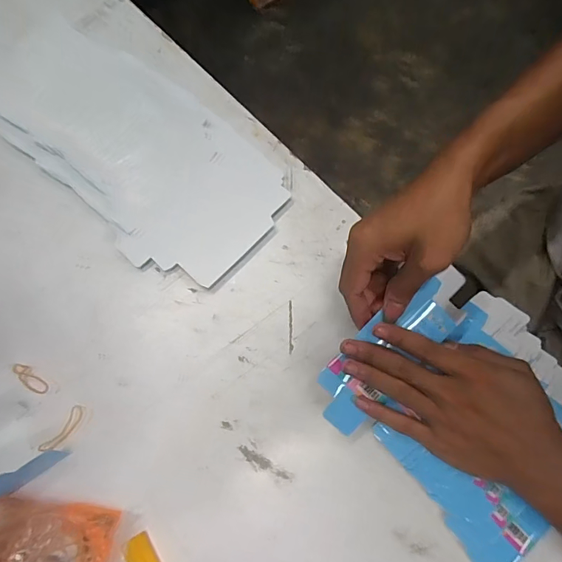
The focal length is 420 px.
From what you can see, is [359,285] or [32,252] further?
[32,252]

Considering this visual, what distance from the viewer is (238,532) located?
1.137 ft

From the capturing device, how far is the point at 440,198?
0.956 feet

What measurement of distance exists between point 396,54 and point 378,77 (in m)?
0.073

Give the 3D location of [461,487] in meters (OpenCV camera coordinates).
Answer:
(0.150, 0.172, 0.337)

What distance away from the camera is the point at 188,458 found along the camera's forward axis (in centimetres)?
36.7

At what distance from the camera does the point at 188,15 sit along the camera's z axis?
127.5 cm

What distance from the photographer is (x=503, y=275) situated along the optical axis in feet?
1.415

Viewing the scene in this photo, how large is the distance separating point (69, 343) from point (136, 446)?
0.125 meters

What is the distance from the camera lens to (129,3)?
53.7 cm

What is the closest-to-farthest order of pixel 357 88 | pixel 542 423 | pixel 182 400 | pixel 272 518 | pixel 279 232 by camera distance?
1. pixel 542 423
2. pixel 272 518
3. pixel 182 400
4. pixel 279 232
5. pixel 357 88

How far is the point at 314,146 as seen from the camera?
1205mm

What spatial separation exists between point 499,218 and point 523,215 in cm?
2.5

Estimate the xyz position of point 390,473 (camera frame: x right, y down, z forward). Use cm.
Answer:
(9.5, 16.7, 35.1)

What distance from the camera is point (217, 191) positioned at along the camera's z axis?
442 millimetres

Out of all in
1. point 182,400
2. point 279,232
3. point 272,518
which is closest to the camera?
point 272,518

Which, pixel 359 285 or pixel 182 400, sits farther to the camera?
pixel 182 400

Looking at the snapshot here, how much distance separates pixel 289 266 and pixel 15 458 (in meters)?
0.310

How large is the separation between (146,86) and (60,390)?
0.344 metres

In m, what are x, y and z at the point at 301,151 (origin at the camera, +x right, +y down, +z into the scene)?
(0.059, -0.366, 1.215)

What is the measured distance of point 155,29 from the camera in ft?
1.713

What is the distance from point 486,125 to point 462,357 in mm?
171
